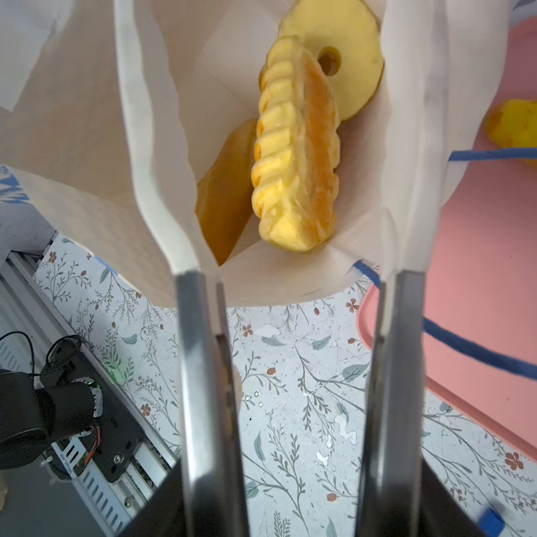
In this image, how far are the gripper's fingertips from the pink tray at 535,232? Answer in cm. Reply in plain English.
The pink tray at 535,232 is located 31.3cm from the end effector's fingertips.
How far is the glossy yellow pastry at 297,148 from the end of the gripper fingers? Answer in cm. Reply in plain English.
Measured from the fingertips, the glossy yellow pastry at 297,148 is 13.8cm away.
